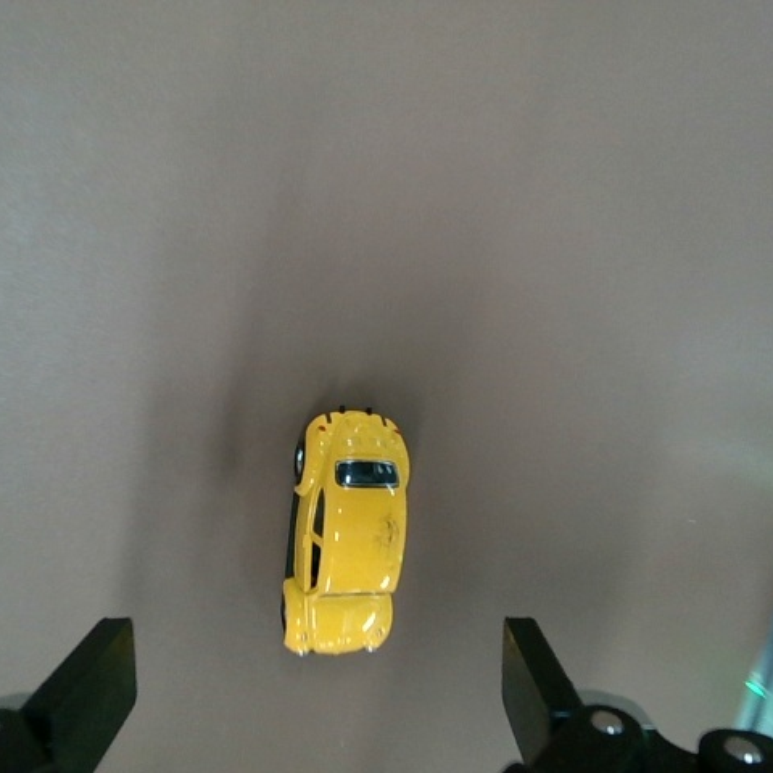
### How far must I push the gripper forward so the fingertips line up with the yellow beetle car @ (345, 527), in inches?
Close to 2.9 inches.

